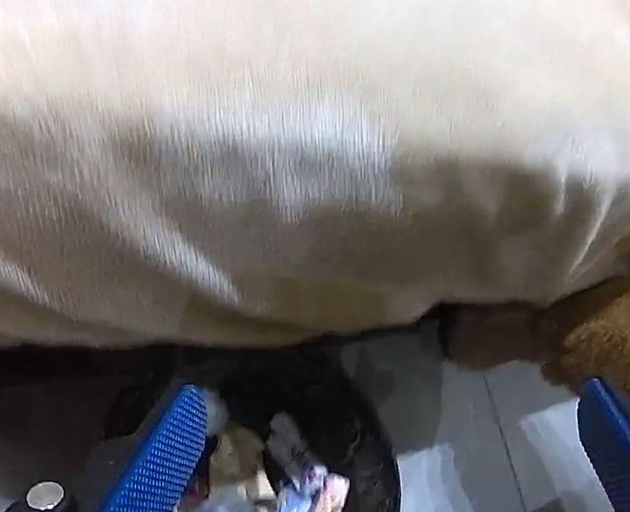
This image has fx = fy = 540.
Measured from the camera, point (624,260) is 328 millimeters away.
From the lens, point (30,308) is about 179 millimeters away.
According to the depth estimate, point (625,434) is 81 millimeters from the camera.
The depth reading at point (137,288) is 185 millimeters.
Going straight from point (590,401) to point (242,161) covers 113 millimeters.
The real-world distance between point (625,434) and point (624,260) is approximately 294 millimeters.
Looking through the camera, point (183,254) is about 175 millimeters away.
